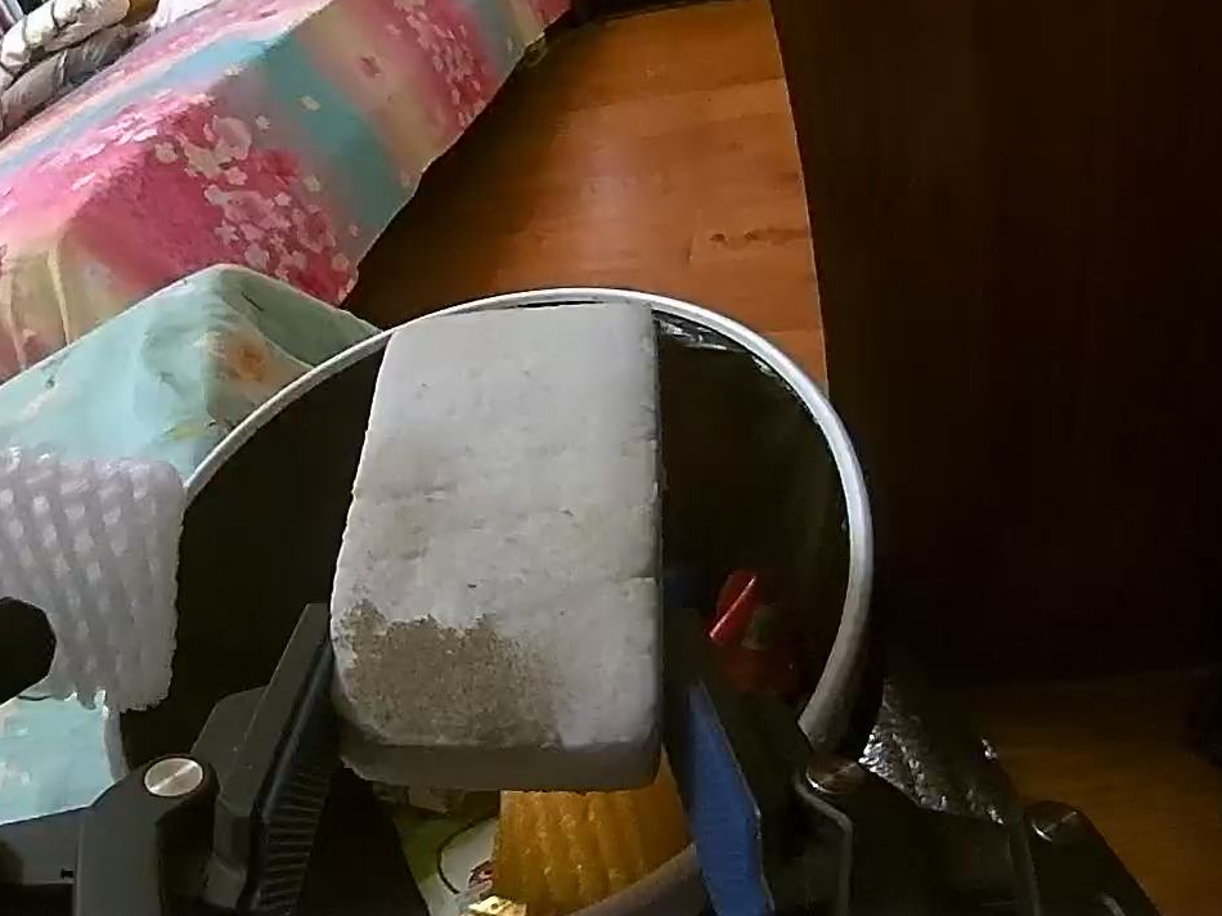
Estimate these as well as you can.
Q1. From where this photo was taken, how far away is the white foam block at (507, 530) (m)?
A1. approximately 0.108 m

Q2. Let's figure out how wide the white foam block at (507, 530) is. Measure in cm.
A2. approximately 4.4 cm

